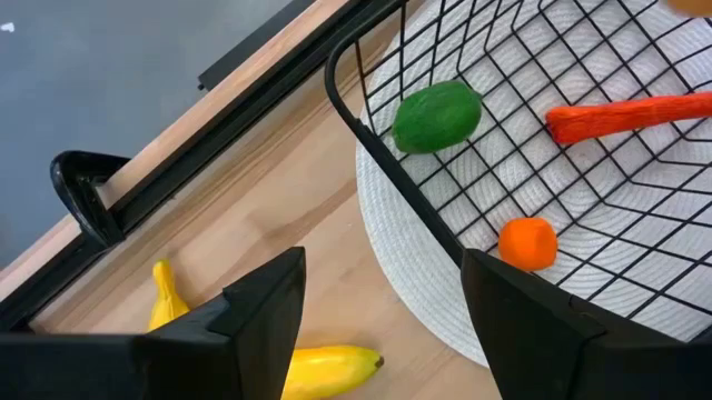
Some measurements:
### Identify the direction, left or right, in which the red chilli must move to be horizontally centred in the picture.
left

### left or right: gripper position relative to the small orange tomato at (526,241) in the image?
left

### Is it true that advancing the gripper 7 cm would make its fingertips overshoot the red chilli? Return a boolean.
False

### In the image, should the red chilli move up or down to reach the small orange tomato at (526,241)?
down

